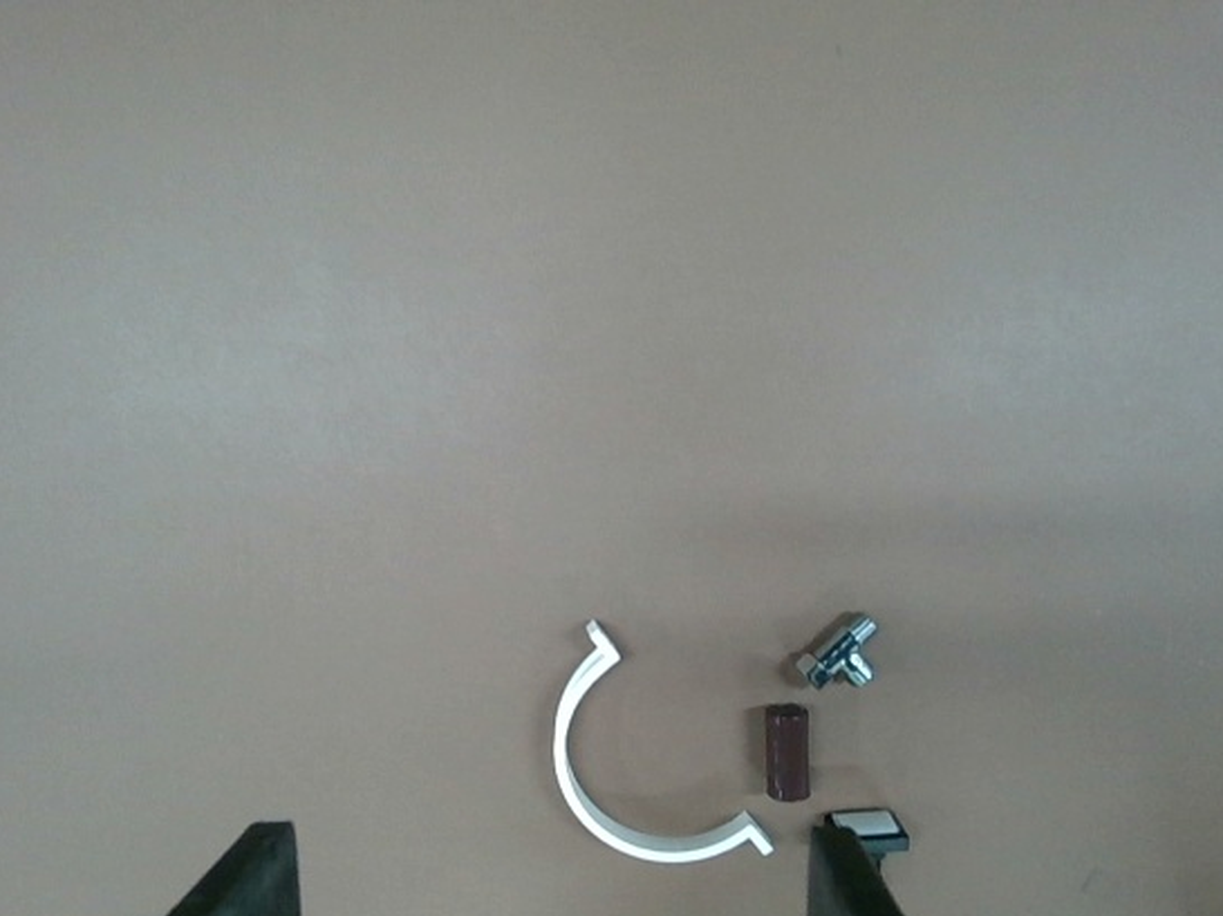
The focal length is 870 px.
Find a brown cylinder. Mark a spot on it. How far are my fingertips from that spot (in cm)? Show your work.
Where the fingertips would meet: at (552, 875), depth ≈ 16.4 cm
Brown cylinder: at (787, 722), depth ≈ 58.5 cm
Forward = object depth - fingertip depth = 58.5 - 16.4 = 42.1 cm
Right of the fingertips ≈ 13.2 cm
Down from the fingertips ≈ 5.6 cm
Distance = √(forward² + right² + down²) = √(42.1² + 13.2² + 5.6²) = 44.5 cm
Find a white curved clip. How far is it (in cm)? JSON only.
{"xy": [641, 845], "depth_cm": 59.8}
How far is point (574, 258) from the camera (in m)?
0.561
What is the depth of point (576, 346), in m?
0.568
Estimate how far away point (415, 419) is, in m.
0.570
